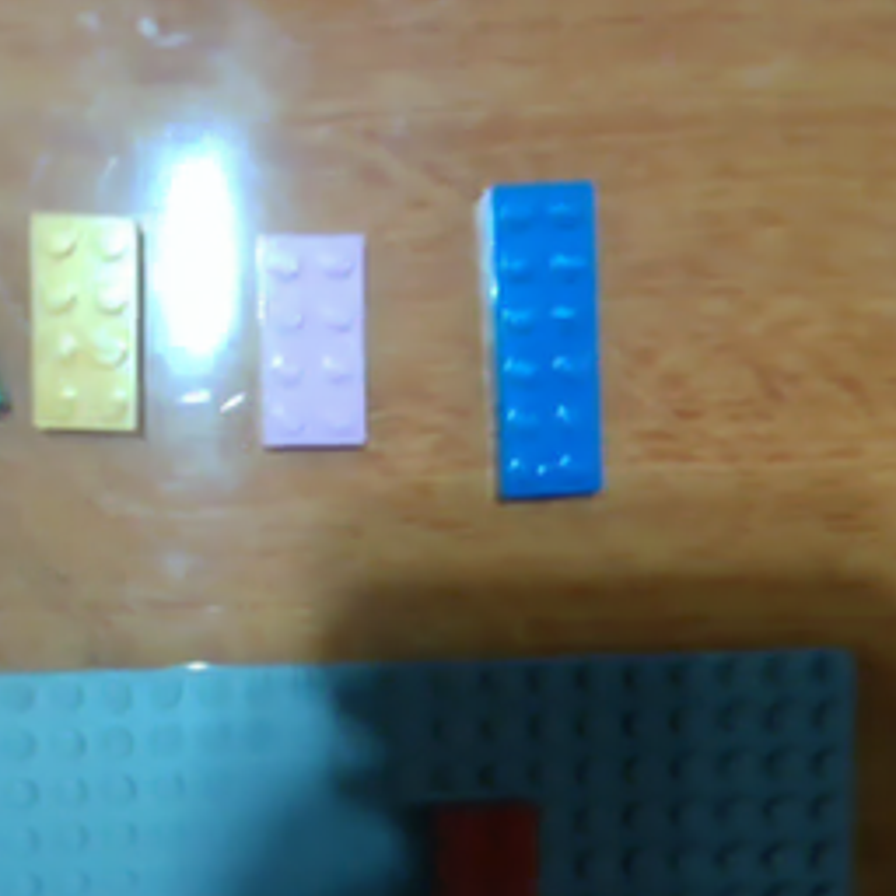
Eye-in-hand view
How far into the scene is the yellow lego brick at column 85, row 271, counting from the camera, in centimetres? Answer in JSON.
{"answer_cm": 24.4}

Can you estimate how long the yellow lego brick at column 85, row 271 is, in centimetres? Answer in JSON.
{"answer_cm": 3.2}

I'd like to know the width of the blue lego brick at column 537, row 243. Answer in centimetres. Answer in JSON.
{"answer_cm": 1.7}

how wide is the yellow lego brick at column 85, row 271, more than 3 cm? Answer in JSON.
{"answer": false}

